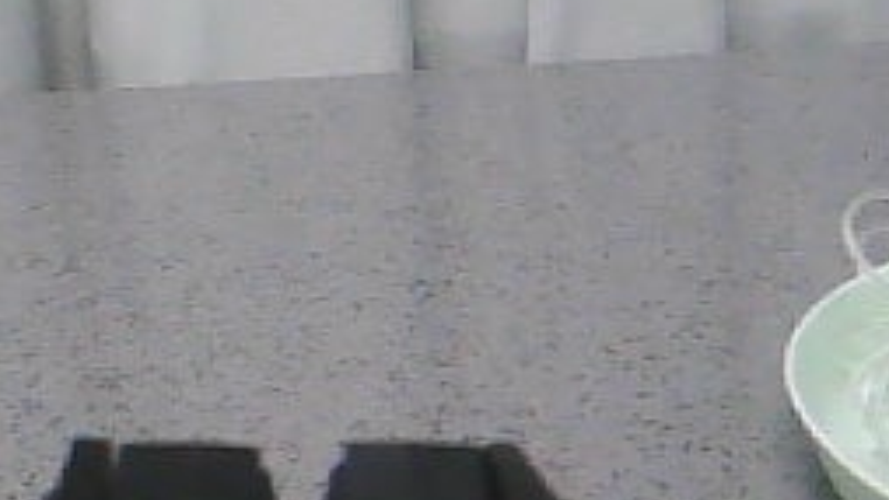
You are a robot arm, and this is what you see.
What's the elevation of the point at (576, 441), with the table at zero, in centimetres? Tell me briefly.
It's 0.0cm up.
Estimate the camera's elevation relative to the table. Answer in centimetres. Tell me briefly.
The camera is at 17.2cm.
